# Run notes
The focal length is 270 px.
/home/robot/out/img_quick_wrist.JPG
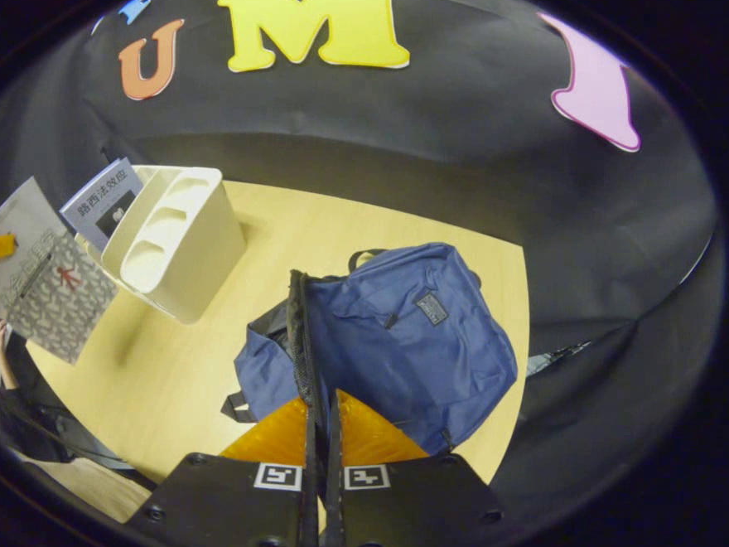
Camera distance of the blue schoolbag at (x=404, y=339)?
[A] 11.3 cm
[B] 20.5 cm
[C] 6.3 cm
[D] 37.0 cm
[D] 37.0 cm
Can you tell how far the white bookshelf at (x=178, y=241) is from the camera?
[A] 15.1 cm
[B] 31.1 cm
[B] 31.1 cm
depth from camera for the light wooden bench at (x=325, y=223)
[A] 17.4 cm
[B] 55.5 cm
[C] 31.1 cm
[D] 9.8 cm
[B] 55.5 cm
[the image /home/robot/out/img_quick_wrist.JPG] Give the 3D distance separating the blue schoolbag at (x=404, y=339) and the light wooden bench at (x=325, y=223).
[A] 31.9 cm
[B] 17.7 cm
[A] 31.9 cm
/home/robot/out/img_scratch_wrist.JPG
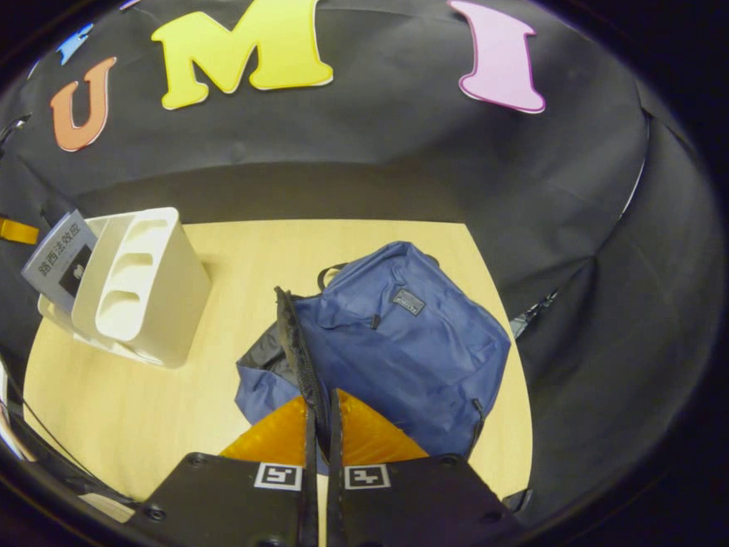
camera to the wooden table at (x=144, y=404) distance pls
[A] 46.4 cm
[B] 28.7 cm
[B] 28.7 cm
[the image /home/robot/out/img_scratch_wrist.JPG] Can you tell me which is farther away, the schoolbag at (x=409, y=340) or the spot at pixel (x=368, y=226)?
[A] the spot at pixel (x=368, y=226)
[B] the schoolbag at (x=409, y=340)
[A] the spot at pixel (x=368, y=226)
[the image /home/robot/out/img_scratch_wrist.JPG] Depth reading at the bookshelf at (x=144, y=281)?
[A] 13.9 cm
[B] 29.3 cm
[B] 29.3 cm
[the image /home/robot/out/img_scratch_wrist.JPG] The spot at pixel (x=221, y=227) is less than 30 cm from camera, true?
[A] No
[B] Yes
[A] No
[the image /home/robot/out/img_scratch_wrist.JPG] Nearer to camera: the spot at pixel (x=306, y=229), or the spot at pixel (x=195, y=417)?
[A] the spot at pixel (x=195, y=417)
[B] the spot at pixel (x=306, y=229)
[A] the spot at pixel (x=195, y=417)
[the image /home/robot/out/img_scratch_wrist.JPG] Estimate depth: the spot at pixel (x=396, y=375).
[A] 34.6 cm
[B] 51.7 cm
[A] 34.6 cm
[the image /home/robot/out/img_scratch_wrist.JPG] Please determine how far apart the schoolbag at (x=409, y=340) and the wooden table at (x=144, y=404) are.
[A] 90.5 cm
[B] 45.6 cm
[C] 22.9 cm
[B] 45.6 cm
